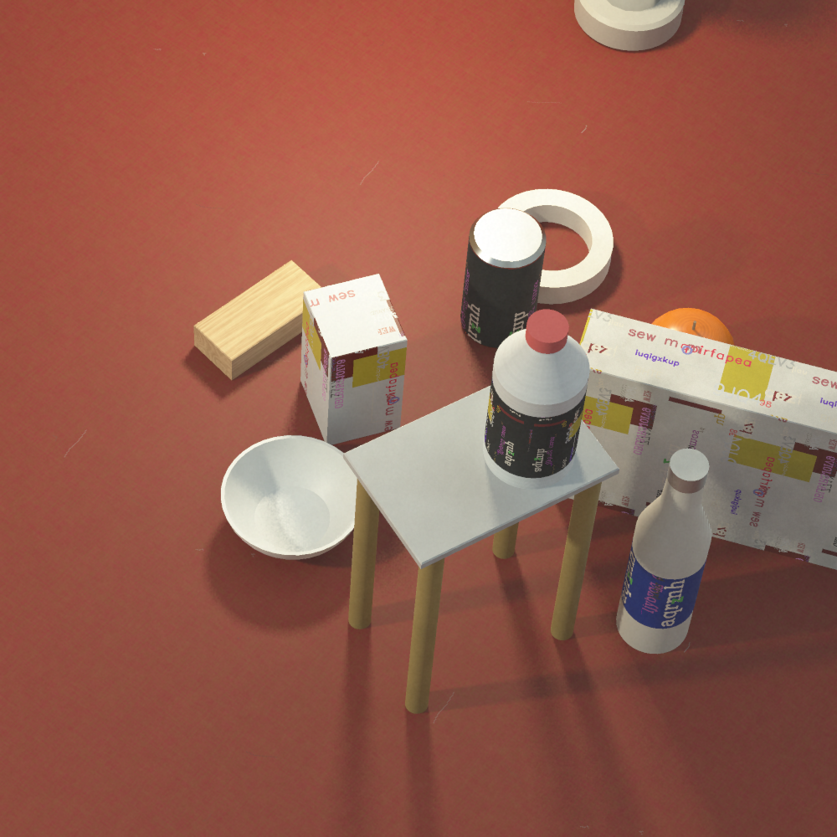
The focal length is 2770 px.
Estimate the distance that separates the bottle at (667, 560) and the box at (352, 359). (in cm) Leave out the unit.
32

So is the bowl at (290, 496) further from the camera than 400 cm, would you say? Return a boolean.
false

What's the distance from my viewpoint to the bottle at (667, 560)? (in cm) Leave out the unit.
216

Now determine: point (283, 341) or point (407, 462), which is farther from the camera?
point (283, 341)

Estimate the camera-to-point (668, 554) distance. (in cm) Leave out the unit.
215

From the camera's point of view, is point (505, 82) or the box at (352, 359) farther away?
point (505, 82)

